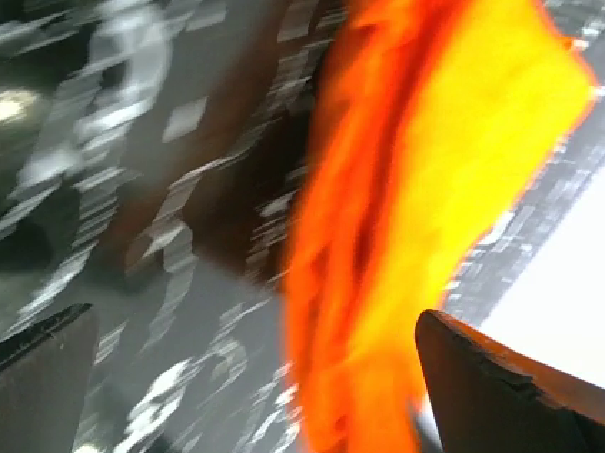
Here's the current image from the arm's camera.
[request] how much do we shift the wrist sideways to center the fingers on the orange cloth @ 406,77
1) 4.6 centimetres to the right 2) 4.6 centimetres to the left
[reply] 1
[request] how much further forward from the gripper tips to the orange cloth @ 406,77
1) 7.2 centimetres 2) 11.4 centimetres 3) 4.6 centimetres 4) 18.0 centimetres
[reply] 1
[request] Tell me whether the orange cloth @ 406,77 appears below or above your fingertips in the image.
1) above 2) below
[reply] 1
